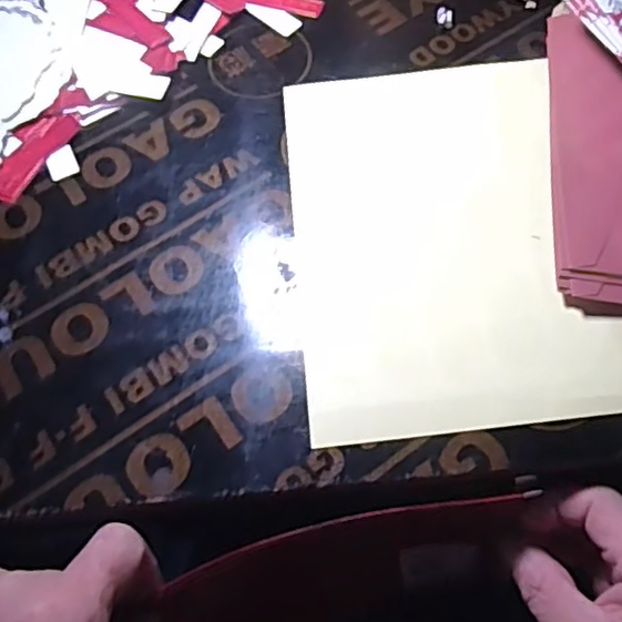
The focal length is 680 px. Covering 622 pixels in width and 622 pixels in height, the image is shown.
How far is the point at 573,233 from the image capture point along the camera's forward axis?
0.327 m

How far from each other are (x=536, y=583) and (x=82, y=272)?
0.263 m

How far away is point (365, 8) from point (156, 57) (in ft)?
0.440

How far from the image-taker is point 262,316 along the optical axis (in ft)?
1.093

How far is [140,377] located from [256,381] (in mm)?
56

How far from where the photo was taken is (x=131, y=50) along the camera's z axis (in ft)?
1.345

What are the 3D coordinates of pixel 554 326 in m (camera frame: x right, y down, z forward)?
(0.118, 0.007, 0.320)

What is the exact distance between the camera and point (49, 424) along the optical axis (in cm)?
32.2

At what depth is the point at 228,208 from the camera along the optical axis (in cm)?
36.4

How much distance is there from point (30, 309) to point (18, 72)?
0.157 meters

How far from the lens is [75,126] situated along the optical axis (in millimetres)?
399

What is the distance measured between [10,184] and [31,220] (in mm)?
27

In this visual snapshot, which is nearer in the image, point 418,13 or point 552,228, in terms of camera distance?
point 552,228

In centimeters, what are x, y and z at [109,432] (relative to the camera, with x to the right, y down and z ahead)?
(-9.0, 5.4, 31.7)

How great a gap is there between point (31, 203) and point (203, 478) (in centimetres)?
18.7

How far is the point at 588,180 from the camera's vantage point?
1.115 feet

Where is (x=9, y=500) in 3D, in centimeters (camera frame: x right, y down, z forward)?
(-13.1, 8.2, 31.0)

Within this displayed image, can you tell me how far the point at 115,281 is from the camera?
0.351 metres

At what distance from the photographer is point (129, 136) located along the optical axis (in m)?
0.392

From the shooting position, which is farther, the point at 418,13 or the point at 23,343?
the point at 418,13
